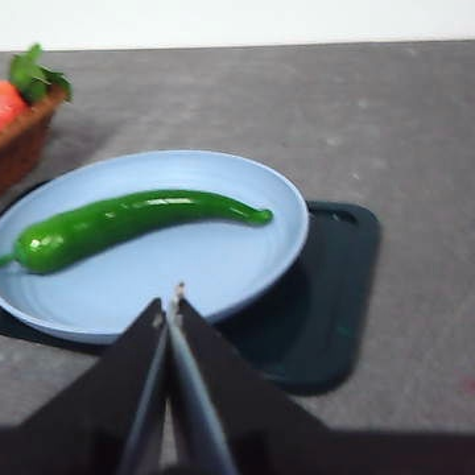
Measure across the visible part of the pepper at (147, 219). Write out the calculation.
True span ≈ 14.4 cm
Edges: (12, 250), (234, 200)
Span in the image = √((234 − 12)² + (250 − 200)²) = 228 px
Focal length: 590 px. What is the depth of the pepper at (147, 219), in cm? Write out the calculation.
Depth = focal length × true span ÷ span in the image = 590 × 14.4 ÷ 228 = 37.3 cm
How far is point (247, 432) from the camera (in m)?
0.076
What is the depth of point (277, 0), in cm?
71.5
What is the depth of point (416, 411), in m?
0.263
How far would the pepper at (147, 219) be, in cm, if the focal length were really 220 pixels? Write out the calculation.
Depth = focal length × true span ÷ span in the image = 220 × 14.4 ÷ 228 = 13.9 cm
